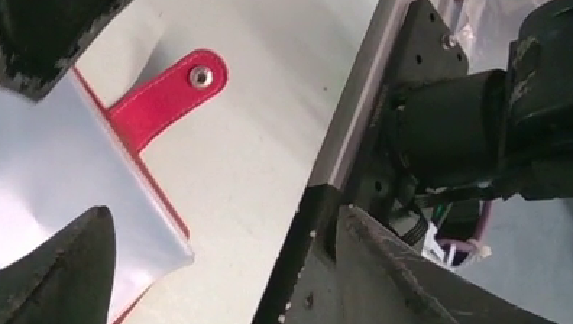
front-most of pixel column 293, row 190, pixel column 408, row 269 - Pixel column 408, row 269
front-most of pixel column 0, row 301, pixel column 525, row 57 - Pixel column 0, row 301
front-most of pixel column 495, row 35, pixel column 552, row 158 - Pixel column 552, row 158
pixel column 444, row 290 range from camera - 9.5 centimetres
